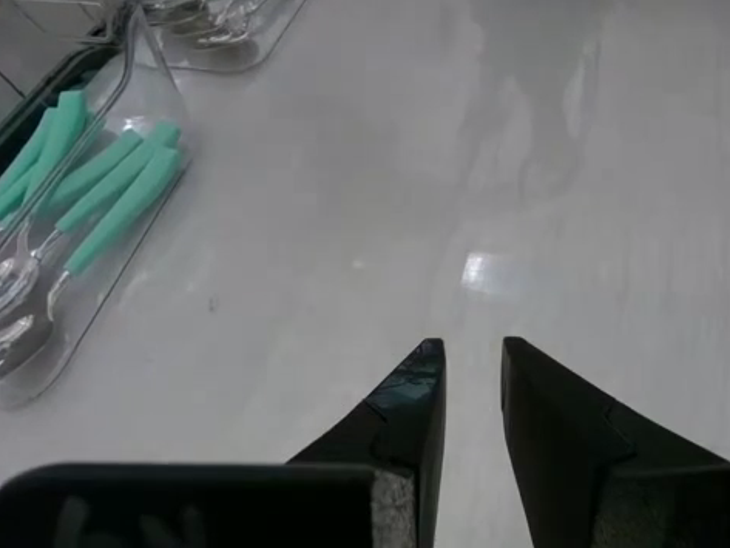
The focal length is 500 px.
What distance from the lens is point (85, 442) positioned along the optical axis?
0.291 meters

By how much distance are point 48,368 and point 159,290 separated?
0.075 metres

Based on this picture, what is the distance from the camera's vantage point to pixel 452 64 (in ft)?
1.355

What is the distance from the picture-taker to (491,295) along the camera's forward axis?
29.2 centimetres

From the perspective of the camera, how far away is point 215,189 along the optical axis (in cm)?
38.0

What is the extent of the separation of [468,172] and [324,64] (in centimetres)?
17.9

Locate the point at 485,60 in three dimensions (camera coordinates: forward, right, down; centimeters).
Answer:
(40.9, 10.1, -17.8)

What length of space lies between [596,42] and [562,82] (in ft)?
0.199

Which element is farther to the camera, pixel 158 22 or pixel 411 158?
pixel 158 22

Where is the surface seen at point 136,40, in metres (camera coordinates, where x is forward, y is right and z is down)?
(0.487, -0.210, -0.216)

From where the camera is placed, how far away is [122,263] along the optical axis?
1.165ft

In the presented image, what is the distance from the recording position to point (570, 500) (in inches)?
2.47

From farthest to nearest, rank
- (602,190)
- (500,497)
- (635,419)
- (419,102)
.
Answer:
(419,102), (602,190), (500,497), (635,419)

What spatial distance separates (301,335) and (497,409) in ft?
0.397

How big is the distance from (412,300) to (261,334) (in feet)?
0.304

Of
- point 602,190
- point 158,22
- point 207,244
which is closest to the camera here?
point 602,190

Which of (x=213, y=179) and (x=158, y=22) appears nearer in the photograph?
(x=213, y=179)

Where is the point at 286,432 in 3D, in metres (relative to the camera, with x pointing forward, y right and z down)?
(0.272, -0.041, 0.085)

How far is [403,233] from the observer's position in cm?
32.8

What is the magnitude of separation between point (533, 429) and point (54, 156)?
41.7 centimetres

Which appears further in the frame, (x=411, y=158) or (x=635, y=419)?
(x=411, y=158)

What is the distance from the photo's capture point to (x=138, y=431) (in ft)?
0.945

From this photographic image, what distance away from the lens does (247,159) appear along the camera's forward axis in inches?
15.42
